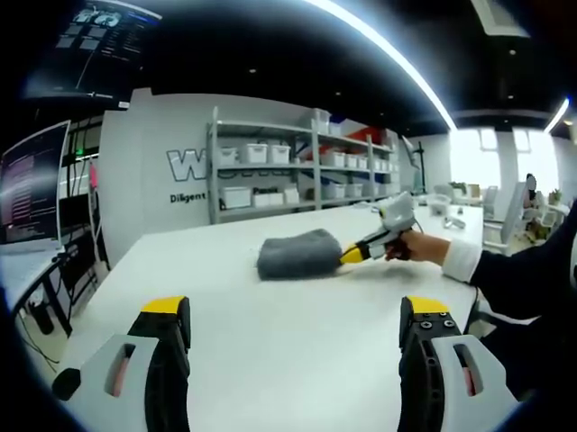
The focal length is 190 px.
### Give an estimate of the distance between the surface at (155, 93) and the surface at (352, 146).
3.82 m

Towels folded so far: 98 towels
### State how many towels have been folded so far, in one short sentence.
So far, 98 towels have been folded.

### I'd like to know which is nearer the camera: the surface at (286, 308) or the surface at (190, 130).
the surface at (286, 308)

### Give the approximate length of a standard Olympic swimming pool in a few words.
About 50 metres

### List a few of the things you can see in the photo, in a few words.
Table, folded cloth, grippers, shelves, bins, screens

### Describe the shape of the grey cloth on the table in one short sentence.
It is roughly rectangular with soft, rounded edges.

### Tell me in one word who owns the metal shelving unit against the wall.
Unknown

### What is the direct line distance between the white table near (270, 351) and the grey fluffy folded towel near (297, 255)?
0.23 m

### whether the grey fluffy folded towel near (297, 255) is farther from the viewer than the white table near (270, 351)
yes

